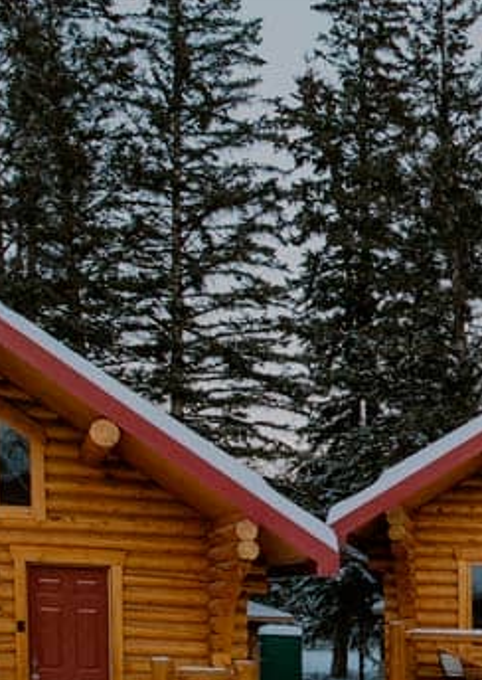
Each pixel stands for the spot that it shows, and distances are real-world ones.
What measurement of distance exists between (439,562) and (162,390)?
11.9 metres

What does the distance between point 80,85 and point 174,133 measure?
2397 millimetres

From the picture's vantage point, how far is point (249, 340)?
28.6 meters

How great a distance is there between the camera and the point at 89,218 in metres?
27.8

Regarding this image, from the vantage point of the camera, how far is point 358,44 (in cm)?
3185

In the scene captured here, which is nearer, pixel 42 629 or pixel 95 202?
pixel 42 629

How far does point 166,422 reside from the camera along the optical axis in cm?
1307

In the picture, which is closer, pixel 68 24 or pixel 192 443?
pixel 192 443

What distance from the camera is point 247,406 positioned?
28875 mm

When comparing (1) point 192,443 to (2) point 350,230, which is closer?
(1) point 192,443

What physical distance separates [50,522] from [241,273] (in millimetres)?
15657

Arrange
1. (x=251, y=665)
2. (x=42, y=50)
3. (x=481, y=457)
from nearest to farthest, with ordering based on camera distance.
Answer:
(x=251, y=665), (x=481, y=457), (x=42, y=50)

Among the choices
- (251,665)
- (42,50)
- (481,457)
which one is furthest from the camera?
(42,50)

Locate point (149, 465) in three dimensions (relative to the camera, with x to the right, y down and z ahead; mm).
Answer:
(-967, 1323, 13632)

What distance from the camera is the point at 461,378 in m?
29.0

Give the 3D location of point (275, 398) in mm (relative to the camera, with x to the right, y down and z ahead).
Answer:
(794, 1328, 29172)

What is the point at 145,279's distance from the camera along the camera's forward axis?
28.1 meters

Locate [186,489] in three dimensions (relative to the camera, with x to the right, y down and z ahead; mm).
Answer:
(-570, 1573, 13614)

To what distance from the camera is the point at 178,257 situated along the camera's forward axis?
28485 mm

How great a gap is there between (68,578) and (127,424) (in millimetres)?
2158

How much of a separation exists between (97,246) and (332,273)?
20.0 feet

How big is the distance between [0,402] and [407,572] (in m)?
6.30

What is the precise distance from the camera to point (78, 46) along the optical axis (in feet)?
94.1
